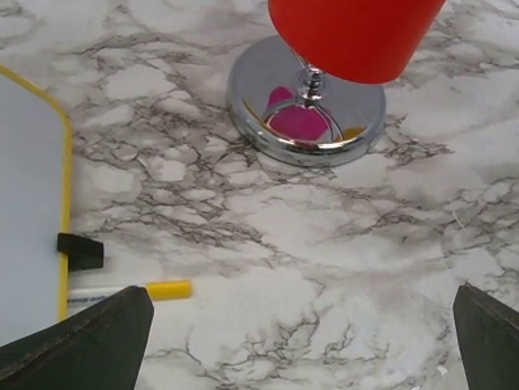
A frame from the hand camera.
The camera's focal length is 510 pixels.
Compared with the fingertips, the marker sits off to the side by 11.0 cm to the left.
The forward offset of the marker from the gripper's fingertips along the gripper's axis is 11.8 cm.
